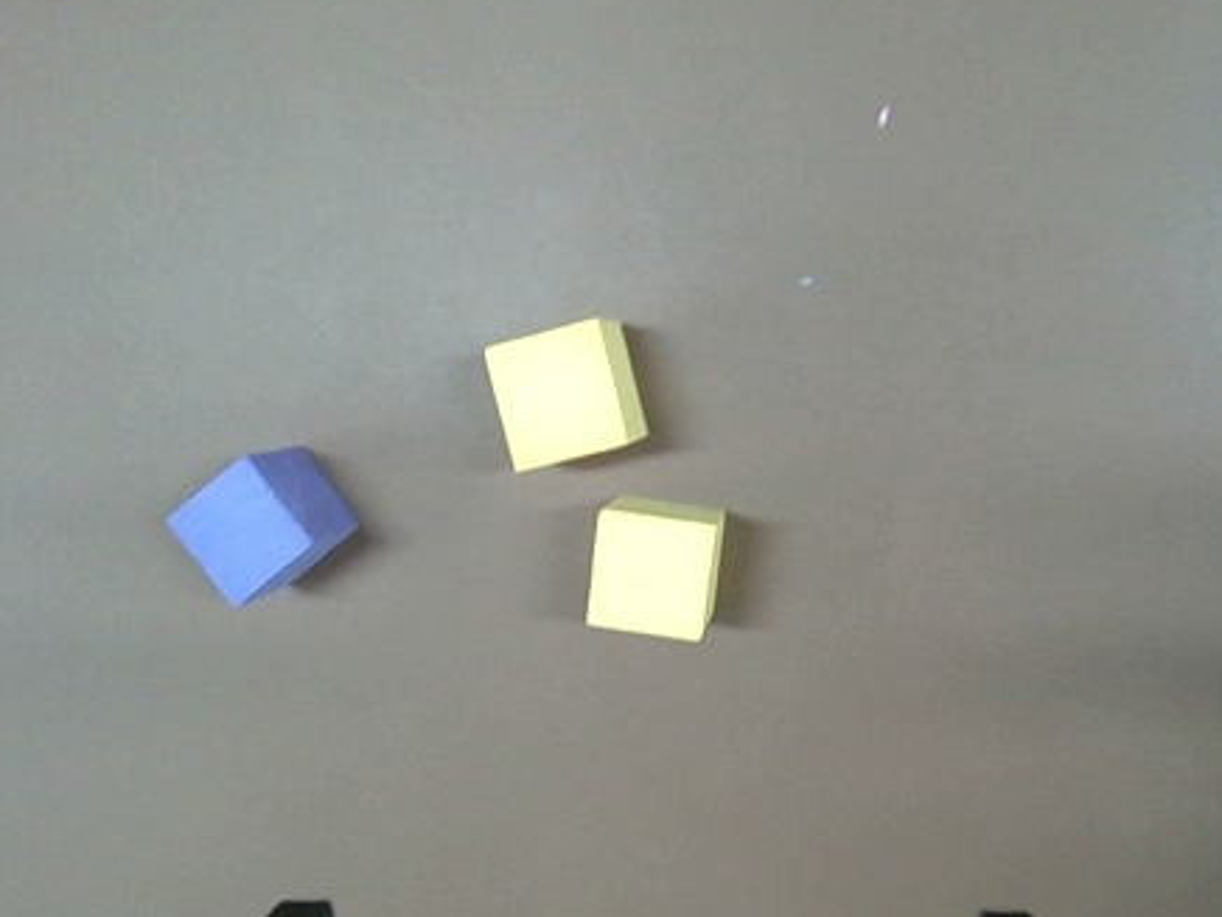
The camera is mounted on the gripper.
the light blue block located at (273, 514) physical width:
8 centimetres
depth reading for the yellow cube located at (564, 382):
54 centimetres
